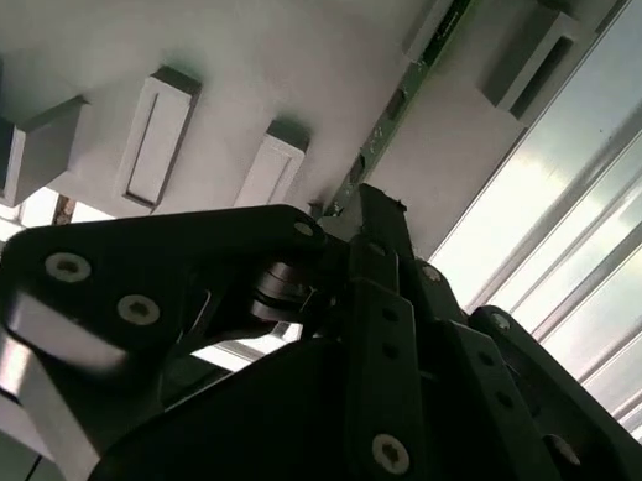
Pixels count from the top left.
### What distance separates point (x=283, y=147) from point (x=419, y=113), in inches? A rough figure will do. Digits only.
2

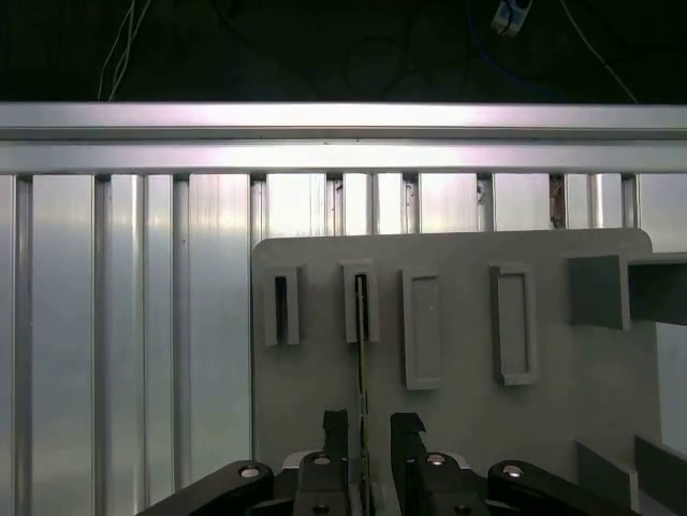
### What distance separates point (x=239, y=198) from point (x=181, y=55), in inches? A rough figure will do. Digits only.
40

